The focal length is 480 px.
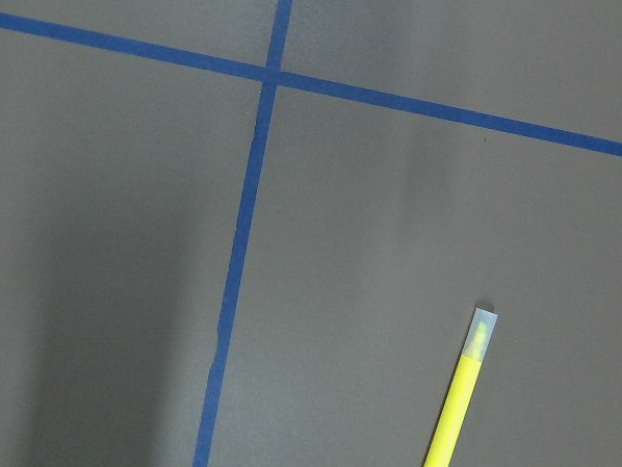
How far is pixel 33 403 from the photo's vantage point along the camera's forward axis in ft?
1.05

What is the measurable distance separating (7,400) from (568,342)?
1.302 feet

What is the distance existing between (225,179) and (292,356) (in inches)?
5.19

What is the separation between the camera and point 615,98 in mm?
357

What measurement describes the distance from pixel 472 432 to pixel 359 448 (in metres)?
0.08

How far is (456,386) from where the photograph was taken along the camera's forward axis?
343 mm

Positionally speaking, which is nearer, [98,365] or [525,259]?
[98,365]

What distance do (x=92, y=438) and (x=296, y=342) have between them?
15.2 cm

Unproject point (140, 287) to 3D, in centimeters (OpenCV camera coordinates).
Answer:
(-11.5, 3.7, 32.6)

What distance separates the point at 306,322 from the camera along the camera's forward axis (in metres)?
0.34

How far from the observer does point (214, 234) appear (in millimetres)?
331

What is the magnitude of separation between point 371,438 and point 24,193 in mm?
291

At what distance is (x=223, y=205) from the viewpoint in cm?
33.1

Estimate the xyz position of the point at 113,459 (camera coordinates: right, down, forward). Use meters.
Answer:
(-0.134, 0.154, 0.326)

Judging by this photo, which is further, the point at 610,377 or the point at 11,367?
the point at 610,377

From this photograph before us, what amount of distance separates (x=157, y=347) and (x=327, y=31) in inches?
9.78

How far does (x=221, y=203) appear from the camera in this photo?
0.33 m

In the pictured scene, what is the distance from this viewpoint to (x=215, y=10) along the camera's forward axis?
1.079 feet

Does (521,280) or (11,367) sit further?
(521,280)

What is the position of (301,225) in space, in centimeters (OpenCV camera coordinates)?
(-0.7, -0.6, 33.6)

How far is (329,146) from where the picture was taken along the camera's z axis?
33.7cm
